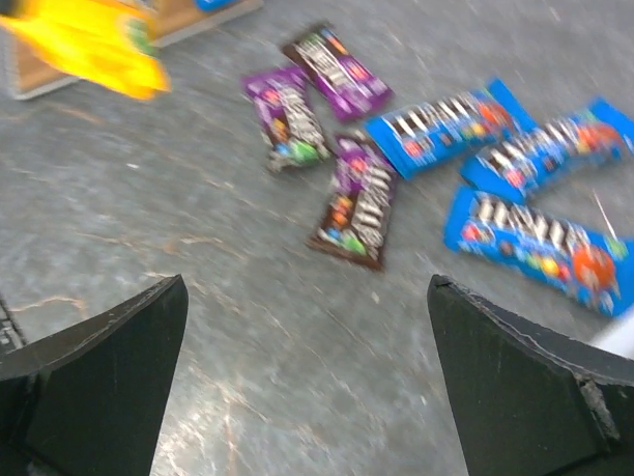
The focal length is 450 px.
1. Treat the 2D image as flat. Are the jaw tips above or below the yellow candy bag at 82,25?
below
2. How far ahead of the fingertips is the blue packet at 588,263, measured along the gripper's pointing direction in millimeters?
97 millimetres
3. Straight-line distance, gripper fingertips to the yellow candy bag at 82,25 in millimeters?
114 millimetres
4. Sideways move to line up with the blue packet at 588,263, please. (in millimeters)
194 millimetres to the right
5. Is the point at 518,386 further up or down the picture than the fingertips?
down
